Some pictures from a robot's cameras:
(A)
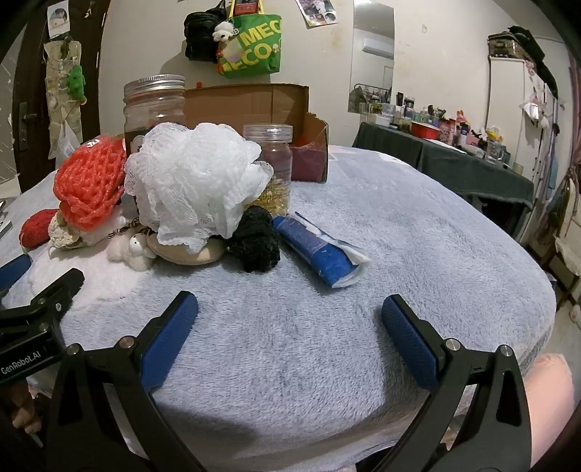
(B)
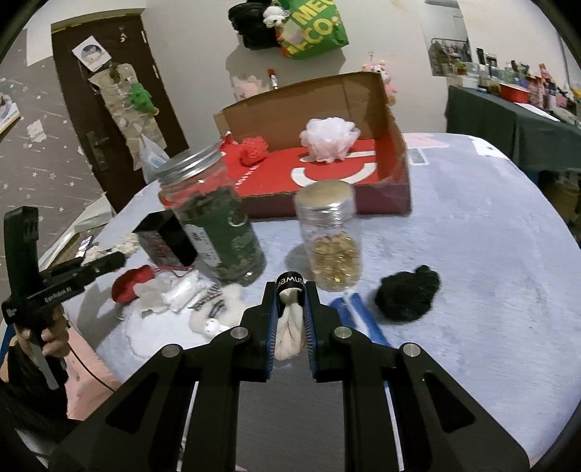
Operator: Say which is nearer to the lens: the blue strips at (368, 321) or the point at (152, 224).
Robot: Depth-wise, of the blue strips at (368, 321) and the point at (152, 224), the nearer is the blue strips at (368, 321).
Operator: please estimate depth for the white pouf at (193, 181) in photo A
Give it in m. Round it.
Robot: Measured from the camera, the white pouf at (193, 181) in photo A is 0.10 m away.
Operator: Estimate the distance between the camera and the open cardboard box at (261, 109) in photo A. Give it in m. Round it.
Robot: The open cardboard box at (261, 109) in photo A has a depth from the camera of 0.44 m.
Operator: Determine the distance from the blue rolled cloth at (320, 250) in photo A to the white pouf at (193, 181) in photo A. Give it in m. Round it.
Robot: Straight-line distance, the blue rolled cloth at (320, 250) in photo A to the white pouf at (193, 181) in photo A: 0.08 m.
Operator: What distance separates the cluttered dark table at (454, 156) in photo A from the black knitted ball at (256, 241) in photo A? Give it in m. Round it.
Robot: Between the cluttered dark table at (454, 156) in photo A and the black knitted ball at (256, 241) in photo A, the distance is 0.97 m.
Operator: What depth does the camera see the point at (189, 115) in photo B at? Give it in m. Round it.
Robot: The distance from the camera to the point at (189, 115) in photo B is 1.40 m.
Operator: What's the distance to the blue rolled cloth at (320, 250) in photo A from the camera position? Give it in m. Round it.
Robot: From the lens, the blue rolled cloth at (320, 250) in photo A is about 0.13 m away.
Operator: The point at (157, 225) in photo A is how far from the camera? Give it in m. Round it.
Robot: The camera sees the point at (157, 225) in photo A at a depth of 0.11 m.
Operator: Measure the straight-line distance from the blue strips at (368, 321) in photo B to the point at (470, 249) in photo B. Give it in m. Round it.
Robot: The actual distance between the blue strips at (368, 321) in photo B and the point at (470, 249) in photo B is close to 0.12 m.
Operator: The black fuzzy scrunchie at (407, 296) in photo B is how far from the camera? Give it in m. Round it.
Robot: The camera is separated from the black fuzzy scrunchie at (407, 296) in photo B by 0.12 m.
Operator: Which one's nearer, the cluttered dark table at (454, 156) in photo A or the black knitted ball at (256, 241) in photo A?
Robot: Checking the cluttered dark table at (454, 156) in photo A against the black knitted ball at (256, 241) in photo A, the one with less depth is the black knitted ball.
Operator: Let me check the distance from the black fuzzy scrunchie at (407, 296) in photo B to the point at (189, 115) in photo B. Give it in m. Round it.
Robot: Between the black fuzzy scrunchie at (407, 296) in photo B and the point at (189, 115) in photo B, the distance is 1.76 m.
